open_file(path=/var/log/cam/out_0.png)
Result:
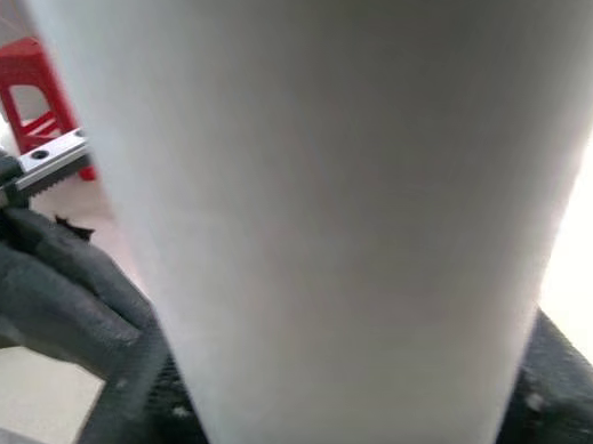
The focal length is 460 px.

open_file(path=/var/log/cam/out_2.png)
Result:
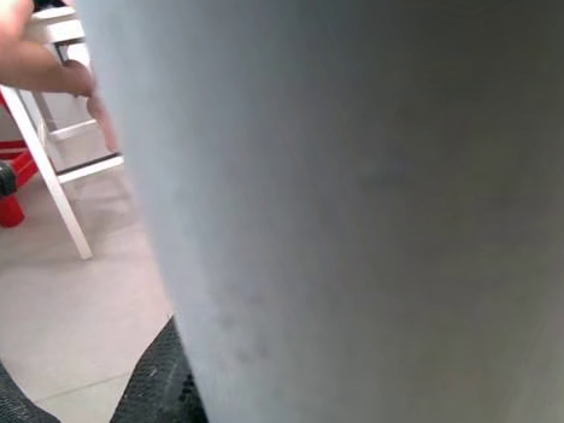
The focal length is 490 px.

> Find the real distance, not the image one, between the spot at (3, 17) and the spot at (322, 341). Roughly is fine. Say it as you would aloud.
Forty inches.
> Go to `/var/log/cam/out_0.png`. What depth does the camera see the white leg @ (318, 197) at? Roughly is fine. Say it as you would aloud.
Two inches.
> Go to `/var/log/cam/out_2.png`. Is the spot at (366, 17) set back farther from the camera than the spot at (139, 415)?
No.
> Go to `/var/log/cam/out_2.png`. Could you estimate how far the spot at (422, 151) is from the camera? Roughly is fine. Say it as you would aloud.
Two inches.
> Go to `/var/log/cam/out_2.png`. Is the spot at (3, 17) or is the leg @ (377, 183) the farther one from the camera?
The spot at (3, 17).
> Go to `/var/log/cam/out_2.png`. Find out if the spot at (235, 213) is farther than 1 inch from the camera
Yes.
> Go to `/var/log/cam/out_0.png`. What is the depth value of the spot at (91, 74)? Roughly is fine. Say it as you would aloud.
Two inches.
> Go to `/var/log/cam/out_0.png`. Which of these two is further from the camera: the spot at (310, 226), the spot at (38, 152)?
The spot at (38, 152).
